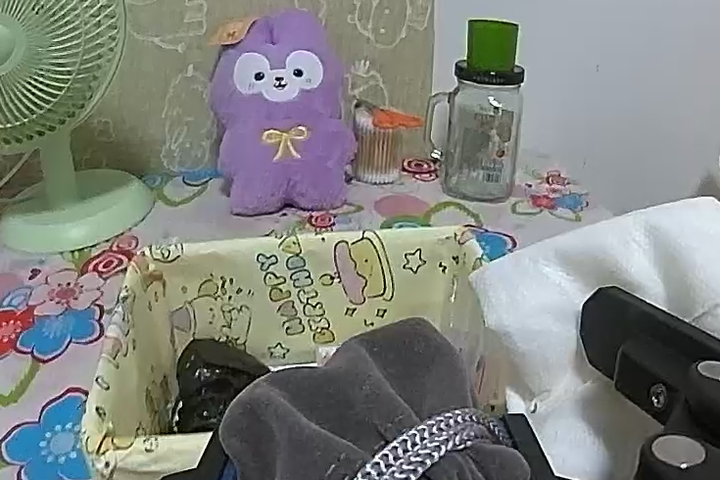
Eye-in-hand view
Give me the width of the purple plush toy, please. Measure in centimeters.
I'd say 12.4 cm.
